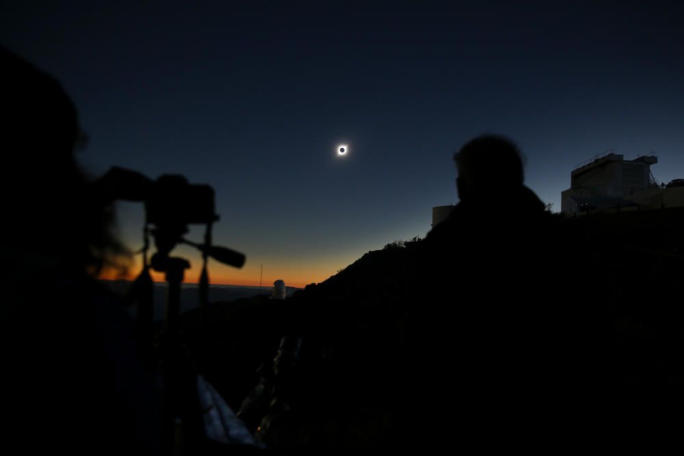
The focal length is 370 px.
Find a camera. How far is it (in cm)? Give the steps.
Position in the image: (179, 203)
Opposite edges: (144, 200), (213, 205)
Size in the image = sqrt((213 - 144)^2 + (205 - 200)^2) = 69 px
Real size: about 13.0 cm
Distance = focal length * real size / size in the image = 370 * 13.0 / 69 = 69.7 cm
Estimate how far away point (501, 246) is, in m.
0.832
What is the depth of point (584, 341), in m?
0.836
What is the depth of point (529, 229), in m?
0.833
